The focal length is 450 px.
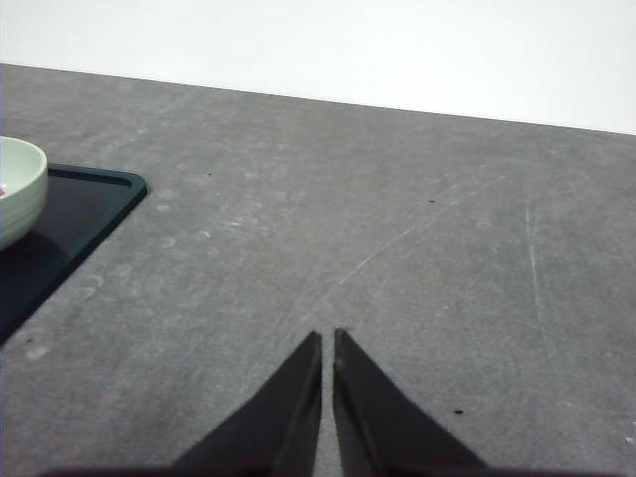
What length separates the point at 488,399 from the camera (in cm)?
25.7

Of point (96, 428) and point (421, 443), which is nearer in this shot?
point (421, 443)

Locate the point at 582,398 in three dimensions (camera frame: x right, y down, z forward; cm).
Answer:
(15.5, 9.4, 26.2)

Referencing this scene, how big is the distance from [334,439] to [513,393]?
0.11m

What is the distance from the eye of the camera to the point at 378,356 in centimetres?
27.8

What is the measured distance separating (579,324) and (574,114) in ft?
1.53

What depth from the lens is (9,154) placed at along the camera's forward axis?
1.144ft

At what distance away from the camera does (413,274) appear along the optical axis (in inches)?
13.71

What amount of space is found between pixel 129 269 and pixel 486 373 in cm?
25.2

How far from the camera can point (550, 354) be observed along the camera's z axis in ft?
0.95

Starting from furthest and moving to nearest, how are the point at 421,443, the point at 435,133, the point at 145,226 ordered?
the point at 435,133 → the point at 145,226 → the point at 421,443

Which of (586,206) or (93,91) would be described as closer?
(586,206)

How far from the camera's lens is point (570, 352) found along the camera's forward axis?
0.958 feet

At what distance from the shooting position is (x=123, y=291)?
309 millimetres

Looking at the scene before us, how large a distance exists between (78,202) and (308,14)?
0.42 m

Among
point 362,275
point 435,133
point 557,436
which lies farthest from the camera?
point 435,133

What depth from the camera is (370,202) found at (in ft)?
1.45

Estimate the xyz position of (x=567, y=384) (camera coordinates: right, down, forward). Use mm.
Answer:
(150, 88, 270)

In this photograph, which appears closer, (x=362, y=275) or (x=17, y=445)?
(x=17, y=445)

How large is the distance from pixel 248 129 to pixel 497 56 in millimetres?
366

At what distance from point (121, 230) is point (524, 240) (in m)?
0.34

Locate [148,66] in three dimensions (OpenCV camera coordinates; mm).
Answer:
(-262, -265, 704)

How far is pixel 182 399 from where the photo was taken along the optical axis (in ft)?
0.80
